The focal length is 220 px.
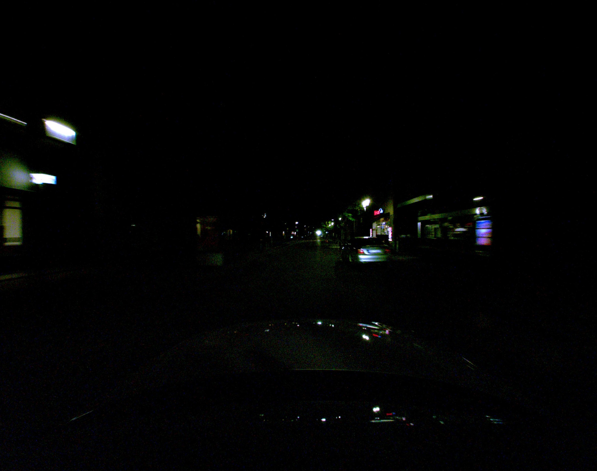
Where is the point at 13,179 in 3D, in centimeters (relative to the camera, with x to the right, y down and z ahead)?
(-1213, -229, 938)

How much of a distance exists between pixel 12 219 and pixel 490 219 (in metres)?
20.0

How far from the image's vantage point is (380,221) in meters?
24.0

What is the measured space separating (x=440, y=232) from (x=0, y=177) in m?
20.5

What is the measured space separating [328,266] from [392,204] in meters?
12.2

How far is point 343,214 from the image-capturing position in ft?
75.7

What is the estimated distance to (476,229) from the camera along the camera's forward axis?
9.76m

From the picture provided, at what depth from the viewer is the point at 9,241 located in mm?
9773

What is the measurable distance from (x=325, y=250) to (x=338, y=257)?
236 inches

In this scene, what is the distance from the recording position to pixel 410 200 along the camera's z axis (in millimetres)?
15994

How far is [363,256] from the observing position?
986 cm

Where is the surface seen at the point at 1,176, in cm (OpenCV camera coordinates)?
(-1210, -229, 898)

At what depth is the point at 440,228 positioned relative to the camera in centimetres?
1277

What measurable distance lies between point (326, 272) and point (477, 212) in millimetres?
7234

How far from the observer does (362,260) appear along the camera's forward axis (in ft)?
32.8

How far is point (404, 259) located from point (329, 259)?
4350 millimetres

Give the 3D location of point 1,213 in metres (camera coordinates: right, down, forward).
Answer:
(-13.09, -0.87, 9.72)

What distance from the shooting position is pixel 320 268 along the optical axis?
1005cm
